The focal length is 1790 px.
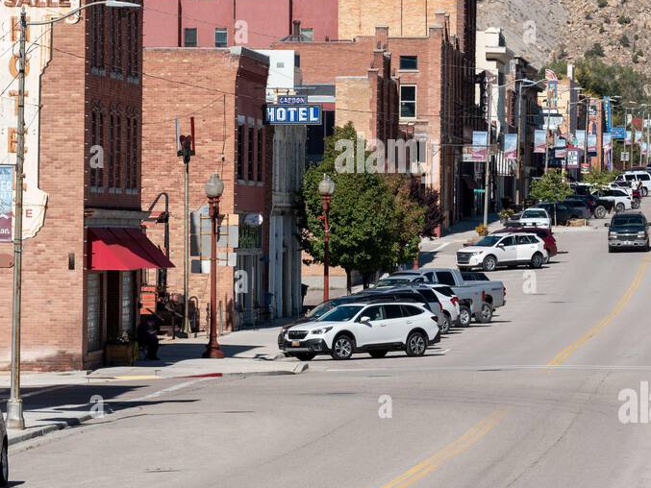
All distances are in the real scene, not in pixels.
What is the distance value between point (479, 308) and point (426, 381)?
2153 centimetres

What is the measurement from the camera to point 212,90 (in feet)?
220

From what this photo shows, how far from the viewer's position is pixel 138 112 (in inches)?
2314

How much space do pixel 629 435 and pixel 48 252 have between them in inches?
882

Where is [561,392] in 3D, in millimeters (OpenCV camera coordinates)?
(5800, 3659, 44050)

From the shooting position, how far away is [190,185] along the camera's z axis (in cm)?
6686

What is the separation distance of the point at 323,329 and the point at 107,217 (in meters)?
7.61

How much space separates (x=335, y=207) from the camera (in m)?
74.2

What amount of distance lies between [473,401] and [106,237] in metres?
16.1

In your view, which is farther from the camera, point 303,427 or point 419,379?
point 419,379

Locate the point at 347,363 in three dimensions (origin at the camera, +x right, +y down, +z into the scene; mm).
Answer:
(689, 3717, 55767)

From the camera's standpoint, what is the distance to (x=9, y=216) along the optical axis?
39977 millimetres

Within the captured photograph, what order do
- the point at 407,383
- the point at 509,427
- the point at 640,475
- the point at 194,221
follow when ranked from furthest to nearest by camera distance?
the point at 194,221
the point at 407,383
the point at 509,427
the point at 640,475

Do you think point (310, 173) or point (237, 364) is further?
point (310, 173)

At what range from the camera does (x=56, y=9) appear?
4993cm

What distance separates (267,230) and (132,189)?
52.3 ft

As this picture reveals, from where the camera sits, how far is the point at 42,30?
49764 millimetres

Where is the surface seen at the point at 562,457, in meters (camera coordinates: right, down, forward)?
(4.18, 3.78, 31.63)

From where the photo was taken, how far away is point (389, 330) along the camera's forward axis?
56574 mm

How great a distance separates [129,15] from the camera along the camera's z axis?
57.8 m

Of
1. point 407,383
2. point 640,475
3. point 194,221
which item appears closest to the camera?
point 640,475

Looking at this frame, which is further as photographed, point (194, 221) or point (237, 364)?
point (194, 221)

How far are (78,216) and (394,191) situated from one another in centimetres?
2814
